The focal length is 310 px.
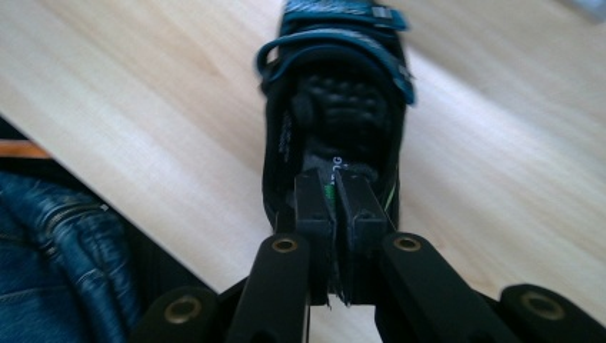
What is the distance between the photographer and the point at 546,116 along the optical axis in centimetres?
20.6

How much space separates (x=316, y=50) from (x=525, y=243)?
0.19m

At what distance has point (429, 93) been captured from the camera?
0.694 ft

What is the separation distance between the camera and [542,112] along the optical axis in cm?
20.6

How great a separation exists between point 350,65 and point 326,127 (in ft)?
0.09

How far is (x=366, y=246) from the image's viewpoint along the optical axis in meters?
0.08

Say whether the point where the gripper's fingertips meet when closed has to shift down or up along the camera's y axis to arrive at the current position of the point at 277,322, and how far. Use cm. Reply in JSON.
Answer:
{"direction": "down", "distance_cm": 1.7}

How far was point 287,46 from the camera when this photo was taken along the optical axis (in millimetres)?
132

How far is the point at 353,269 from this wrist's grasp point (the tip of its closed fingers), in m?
0.04

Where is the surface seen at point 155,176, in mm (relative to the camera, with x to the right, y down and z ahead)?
(-106, 4, 222)

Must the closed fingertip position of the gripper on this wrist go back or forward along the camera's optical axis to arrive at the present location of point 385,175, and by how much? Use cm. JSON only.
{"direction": "forward", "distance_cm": 2.7}

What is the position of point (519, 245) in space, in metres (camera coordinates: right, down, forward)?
(0.144, 0.049, 0.204)

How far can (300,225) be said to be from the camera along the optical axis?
0.08 meters

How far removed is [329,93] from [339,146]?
0.93 inches

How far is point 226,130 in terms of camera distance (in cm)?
22.0

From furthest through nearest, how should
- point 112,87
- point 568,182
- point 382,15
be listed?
1. point 112,87
2. point 568,182
3. point 382,15

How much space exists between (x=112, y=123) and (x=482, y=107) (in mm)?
262

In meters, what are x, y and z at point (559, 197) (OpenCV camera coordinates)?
(0.170, 0.018, 0.204)

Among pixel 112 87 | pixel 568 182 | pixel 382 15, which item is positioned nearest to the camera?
pixel 382 15

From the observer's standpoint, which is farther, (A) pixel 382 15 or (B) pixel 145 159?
(B) pixel 145 159

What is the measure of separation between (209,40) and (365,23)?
0.441 ft

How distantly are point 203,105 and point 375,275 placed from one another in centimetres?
18.5

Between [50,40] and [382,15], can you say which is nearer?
[382,15]

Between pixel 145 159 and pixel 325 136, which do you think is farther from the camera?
pixel 145 159

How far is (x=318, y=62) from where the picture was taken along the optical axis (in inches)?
5.16

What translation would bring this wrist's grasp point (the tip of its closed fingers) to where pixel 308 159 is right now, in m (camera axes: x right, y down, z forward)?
(-0.006, -0.012, 0.031)

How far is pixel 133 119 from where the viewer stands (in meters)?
0.23
